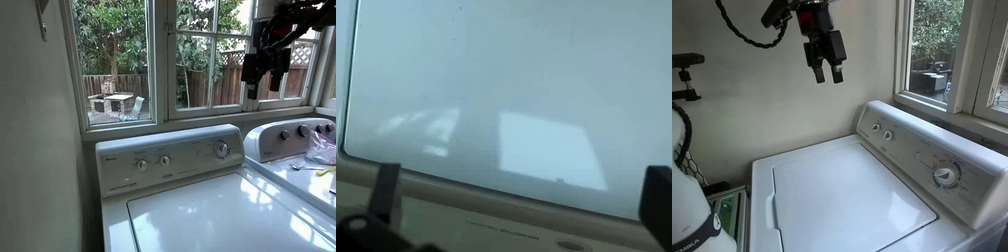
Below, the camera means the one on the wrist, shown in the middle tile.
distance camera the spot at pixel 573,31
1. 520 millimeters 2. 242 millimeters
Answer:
1. 520 millimeters
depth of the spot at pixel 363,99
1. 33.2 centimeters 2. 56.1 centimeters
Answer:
2. 56.1 centimeters
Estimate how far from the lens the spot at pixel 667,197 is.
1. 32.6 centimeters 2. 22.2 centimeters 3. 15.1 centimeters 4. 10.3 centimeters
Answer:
3. 15.1 centimeters
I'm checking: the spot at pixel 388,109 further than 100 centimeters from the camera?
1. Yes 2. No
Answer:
2. No
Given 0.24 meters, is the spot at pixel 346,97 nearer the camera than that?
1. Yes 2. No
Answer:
2. No
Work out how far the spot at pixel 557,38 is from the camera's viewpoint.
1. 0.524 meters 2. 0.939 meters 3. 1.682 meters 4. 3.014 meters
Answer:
1. 0.524 meters
